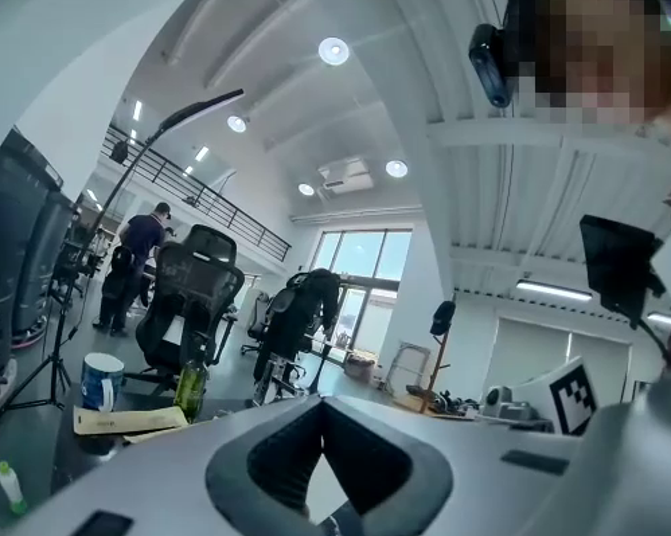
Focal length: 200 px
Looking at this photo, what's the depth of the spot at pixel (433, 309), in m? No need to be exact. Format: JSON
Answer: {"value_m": 4.3}
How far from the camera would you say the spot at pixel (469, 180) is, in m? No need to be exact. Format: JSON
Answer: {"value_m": 1.8}
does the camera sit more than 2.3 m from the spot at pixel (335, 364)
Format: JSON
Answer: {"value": true}
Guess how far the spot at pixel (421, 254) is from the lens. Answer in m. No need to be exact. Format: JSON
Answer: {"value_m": 5.0}
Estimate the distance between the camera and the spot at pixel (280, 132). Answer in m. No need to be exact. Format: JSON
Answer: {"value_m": 5.2}
